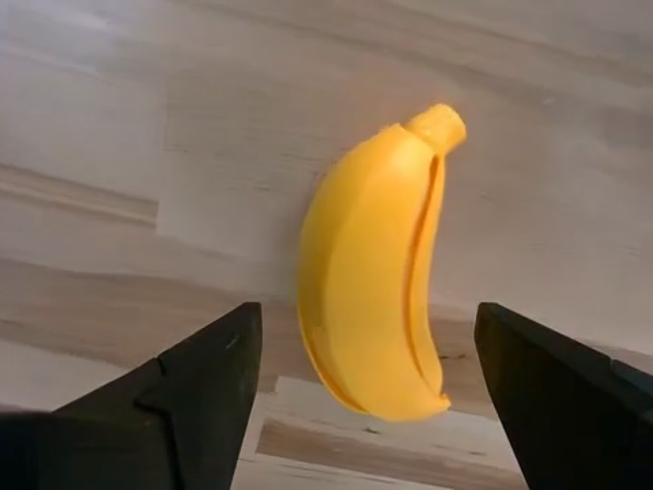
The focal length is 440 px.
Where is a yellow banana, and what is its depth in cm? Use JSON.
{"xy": [374, 285], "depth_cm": 10.4}
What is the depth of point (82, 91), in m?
0.113
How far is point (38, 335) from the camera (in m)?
0.153
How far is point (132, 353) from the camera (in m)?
0.156
